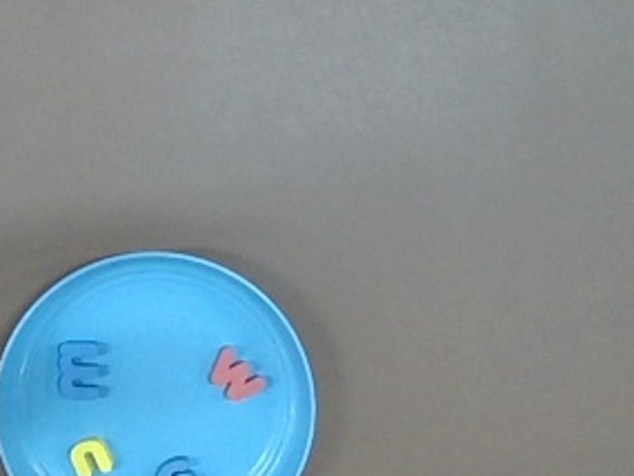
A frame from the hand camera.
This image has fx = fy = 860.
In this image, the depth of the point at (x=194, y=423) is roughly 55 cm.
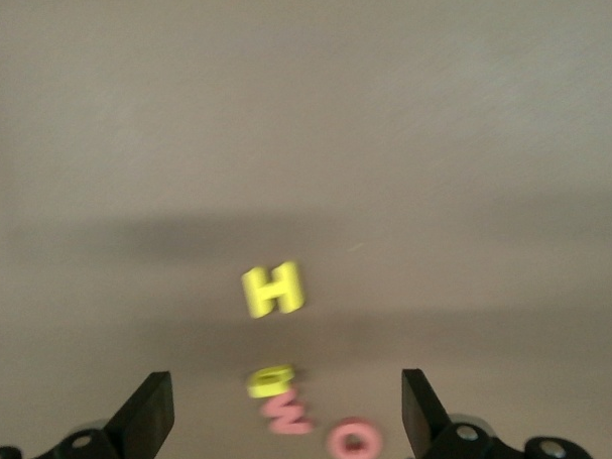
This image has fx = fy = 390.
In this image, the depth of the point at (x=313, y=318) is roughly 26 cm.
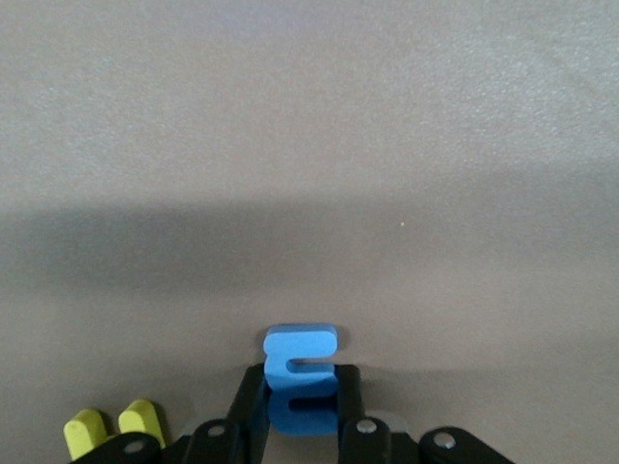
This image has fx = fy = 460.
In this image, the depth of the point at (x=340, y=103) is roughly 15 cm.
